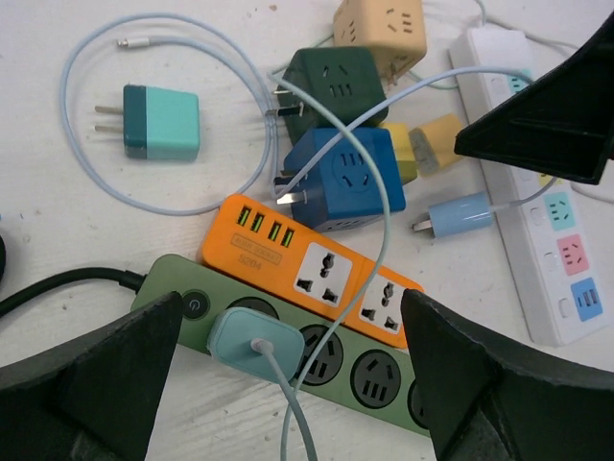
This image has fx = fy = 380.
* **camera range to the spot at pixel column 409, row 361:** 25cm.
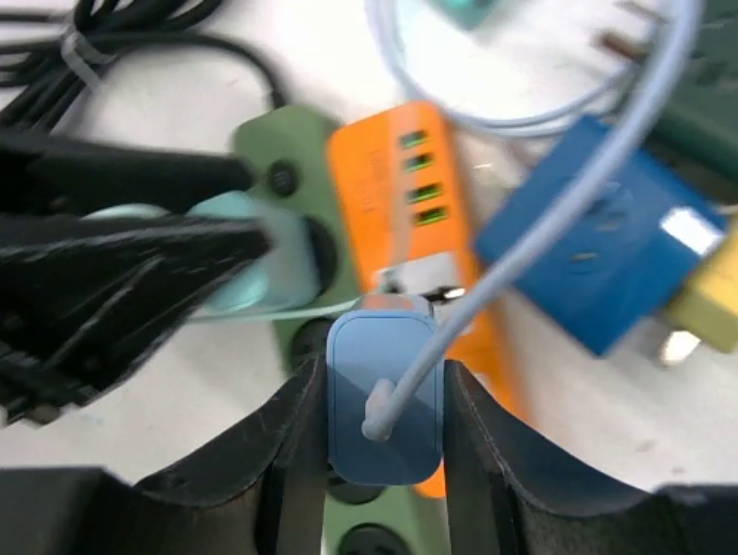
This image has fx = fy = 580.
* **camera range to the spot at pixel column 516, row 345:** 25cm.
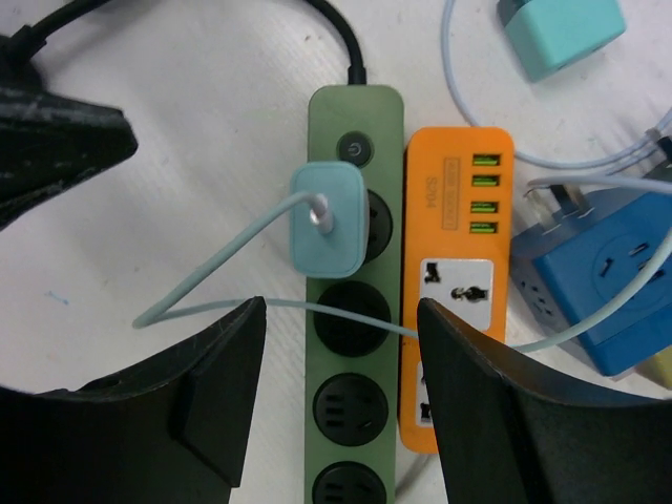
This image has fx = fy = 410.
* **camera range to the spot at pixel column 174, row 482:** 7cm.
